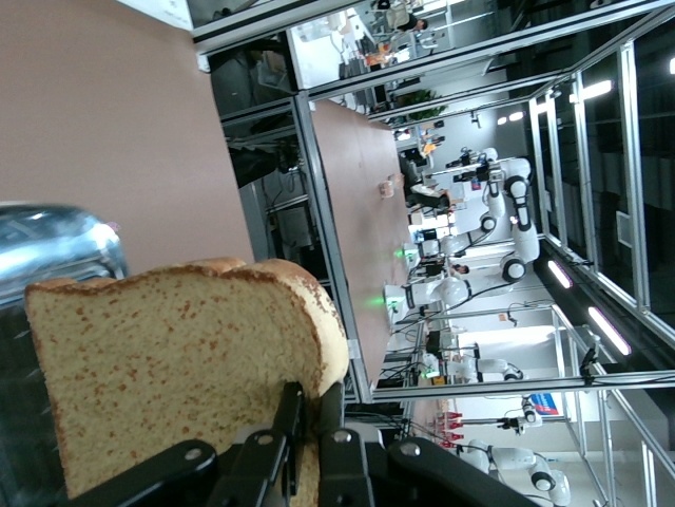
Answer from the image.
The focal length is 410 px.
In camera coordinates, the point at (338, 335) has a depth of sixteen centimetres.
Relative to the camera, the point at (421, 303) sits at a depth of two hundred twelve centimetres.
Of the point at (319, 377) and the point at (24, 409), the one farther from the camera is the point at (24, 409).
